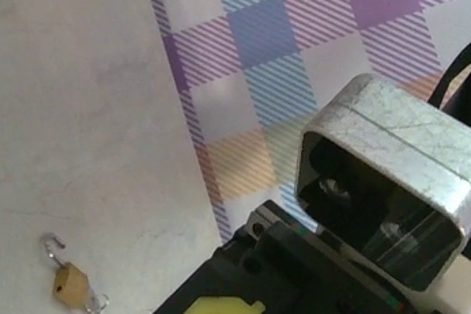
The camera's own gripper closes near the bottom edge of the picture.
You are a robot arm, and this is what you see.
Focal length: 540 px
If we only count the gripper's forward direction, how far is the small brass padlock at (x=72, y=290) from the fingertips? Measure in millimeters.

Around 209 millimeters forward.

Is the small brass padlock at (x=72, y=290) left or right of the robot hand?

Hmm, left.

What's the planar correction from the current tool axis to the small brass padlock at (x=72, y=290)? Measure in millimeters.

Move 112 millimeters left and 210 millimeters down.

